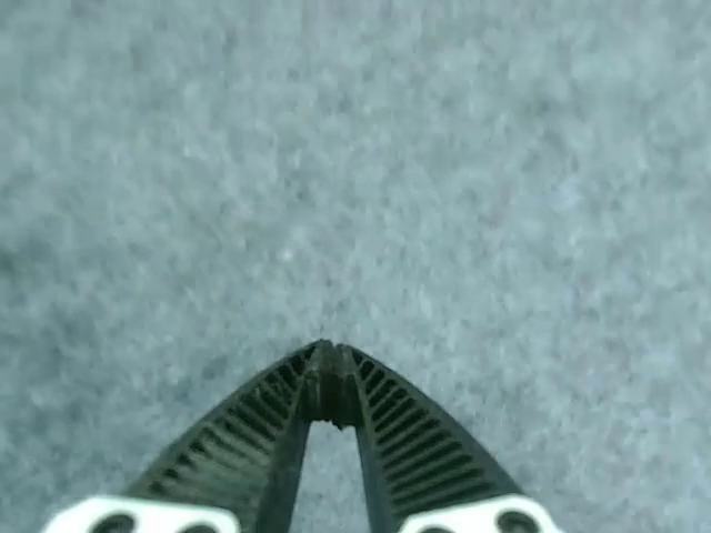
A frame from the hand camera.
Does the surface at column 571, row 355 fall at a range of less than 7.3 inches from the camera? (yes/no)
Yes.

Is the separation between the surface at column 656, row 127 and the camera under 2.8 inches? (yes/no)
No.

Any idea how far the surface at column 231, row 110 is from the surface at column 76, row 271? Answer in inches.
2.6 inches.

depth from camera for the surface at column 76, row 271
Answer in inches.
5.8 inches.

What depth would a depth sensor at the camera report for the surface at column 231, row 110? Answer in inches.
6.0 inches.

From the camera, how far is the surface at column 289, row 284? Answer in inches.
5.6 inches.

